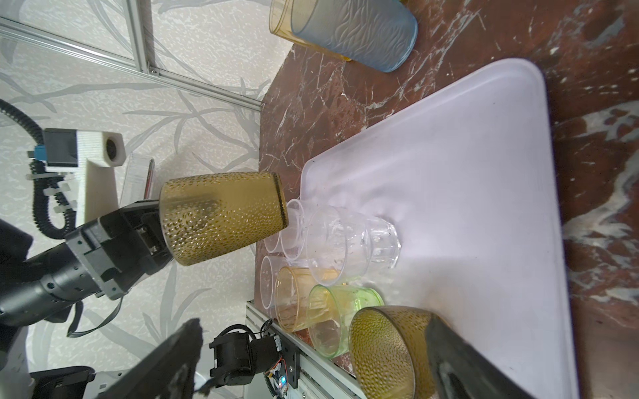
<question>Relative to my fingertips, how far to the side is the tray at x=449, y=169?</question>
<answer>Right 5.6 inches.</answer>
<question>Align with the tall blue-grey tumbler: left or right?</question>
<answer>Right.</answer>
<question>Ignoring left-right and up-down, how far ahead of the fingers along the gripper's axis is the tray?</question>
<answer>6.1 inches.</answer>
<question>If the end effector travels 6 inches straight along where it's pointed, does it stop short of the tall blue-grey tumbler?</question>
<answer>Yep.</answer>
